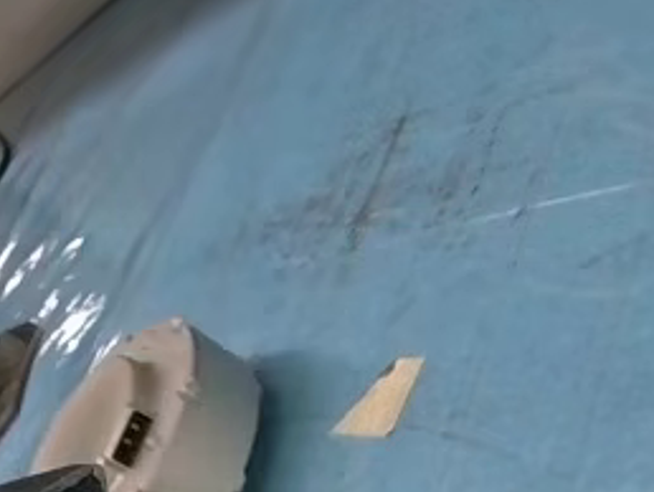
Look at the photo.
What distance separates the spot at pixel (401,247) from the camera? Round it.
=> ~31 centimeters
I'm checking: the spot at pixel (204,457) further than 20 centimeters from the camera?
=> yes
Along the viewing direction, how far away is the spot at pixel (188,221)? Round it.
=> ~45 centimeters
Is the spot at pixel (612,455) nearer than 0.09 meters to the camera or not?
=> no
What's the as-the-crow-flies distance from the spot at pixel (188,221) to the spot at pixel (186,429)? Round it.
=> ~19 centimeters
